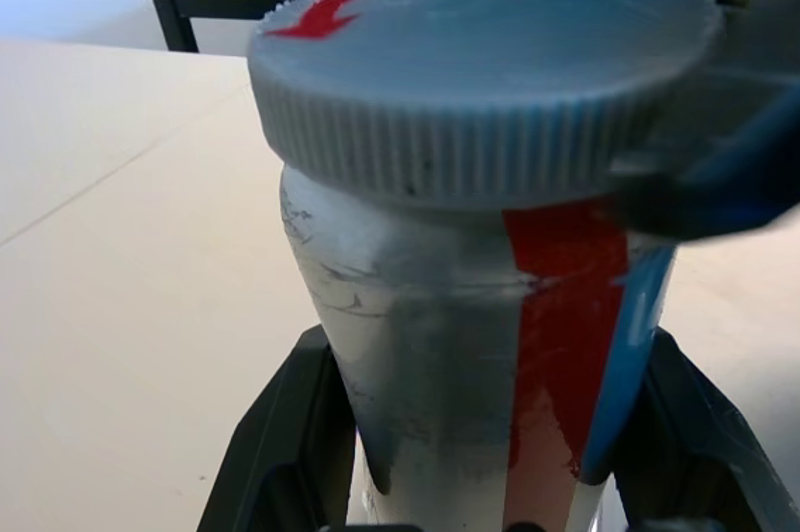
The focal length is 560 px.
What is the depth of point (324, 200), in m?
0.067
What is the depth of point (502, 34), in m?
0.063
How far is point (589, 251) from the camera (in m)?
0.062
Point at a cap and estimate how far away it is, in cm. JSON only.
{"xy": [444, 86], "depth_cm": 5.5}
